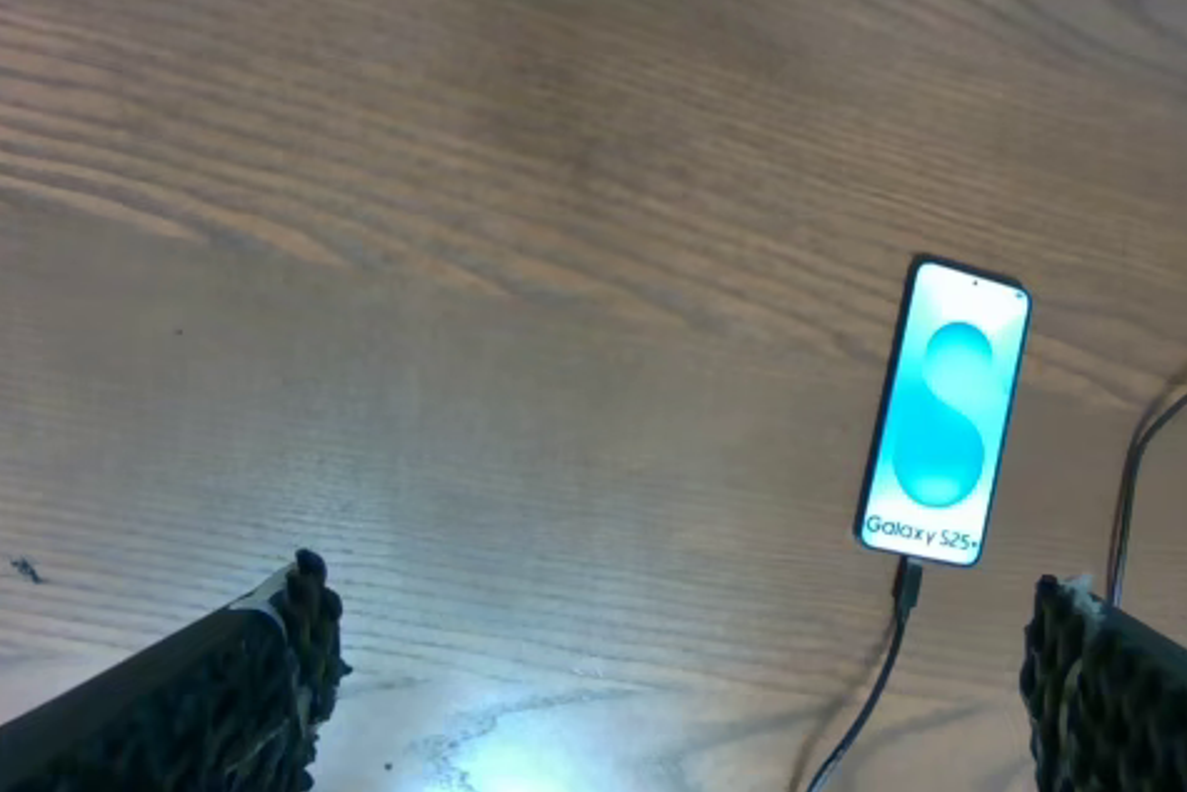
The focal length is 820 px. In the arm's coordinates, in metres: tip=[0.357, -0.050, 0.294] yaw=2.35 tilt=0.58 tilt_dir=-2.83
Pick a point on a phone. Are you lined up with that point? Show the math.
Phone: pixel (923, 510)
Where the gripper would land: (502, 449)
Gap right in the image ≈ 0.222 m
Gap up in the image ≈ -0.035 m
Image right, in the arm's axes = (cos(yaw), sin(yaw)) = (cos(2.35), sin(2.35)) = (-0.703, 0.711)
Image up, in the arm's axes = (-sin(yaw), cos(yaw)) = (-0.711, -0.703)
Move = gap right * image right + gap up * image up = 0.222 * (-0.703, 0.711) + (-0.035) * (-0.711, -0.703) = (-0.131, 0.182) m
Goal = tip + move = (0.357, -0.050) + (-0.131, 0.182) = (0.226, 0.132) m
Length of the move = sqrt((-0.131)^2 + 0.182^2) = 0.224 m
Lined up (within 0.02 m)? 0.224 >= 0.02, so no
